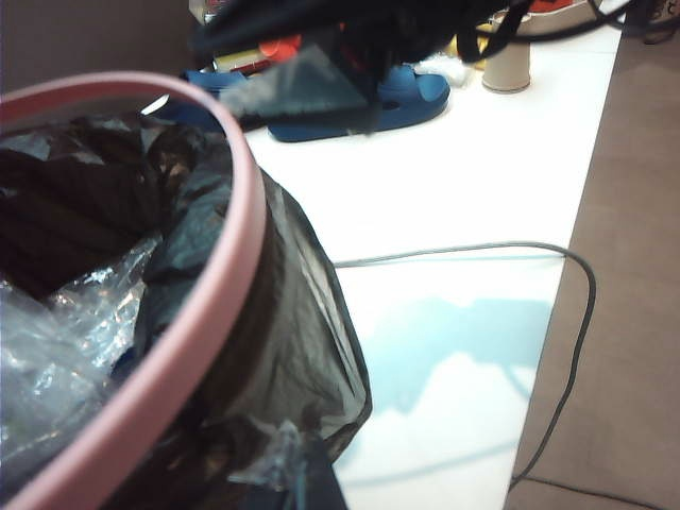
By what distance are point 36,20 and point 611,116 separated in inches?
89.69

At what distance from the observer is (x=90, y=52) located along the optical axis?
724 millimetres

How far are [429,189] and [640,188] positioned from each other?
5.198ft

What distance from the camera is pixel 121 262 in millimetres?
223

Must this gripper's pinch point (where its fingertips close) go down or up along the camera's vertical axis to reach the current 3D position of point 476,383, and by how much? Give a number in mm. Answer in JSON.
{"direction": "down", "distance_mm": 69}

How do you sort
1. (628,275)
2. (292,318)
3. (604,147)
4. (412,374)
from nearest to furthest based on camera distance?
1. (292,318)
2. (412,374)
3. (628,275)
4. (604,147)

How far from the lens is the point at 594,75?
778mm

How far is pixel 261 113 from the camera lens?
0.224m

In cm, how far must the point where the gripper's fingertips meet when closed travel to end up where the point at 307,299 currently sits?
5.4

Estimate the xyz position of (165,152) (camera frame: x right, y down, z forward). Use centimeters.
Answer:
(-7.5, -4.3, 19.8)

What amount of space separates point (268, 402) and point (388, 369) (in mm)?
335

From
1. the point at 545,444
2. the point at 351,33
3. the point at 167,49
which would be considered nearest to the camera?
the point at 351,33

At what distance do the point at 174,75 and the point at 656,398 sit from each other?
135.8cm

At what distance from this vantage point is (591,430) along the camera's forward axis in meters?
1.215

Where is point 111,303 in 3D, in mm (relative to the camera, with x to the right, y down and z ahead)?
(-100, 20, 203)

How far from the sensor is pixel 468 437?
1.231 ft

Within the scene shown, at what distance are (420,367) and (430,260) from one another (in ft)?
0.444

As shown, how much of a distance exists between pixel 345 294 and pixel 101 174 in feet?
1.016

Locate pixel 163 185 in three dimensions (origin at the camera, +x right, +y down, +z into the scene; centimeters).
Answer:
(-7.5, -2.9, 19.6)

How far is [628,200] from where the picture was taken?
70.75 inches

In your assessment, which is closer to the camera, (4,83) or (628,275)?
(4,83)

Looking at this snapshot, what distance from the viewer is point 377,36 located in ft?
0.723

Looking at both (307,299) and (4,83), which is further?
(4,83)

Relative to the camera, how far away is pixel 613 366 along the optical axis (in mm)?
1330

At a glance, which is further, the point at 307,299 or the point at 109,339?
the point at 109,339

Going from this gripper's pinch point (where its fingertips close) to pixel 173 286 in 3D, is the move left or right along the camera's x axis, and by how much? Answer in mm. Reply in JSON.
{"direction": "left", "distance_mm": 35}

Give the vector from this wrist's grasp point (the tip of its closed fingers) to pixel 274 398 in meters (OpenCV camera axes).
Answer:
(-0.008, -0.005, 0.018)
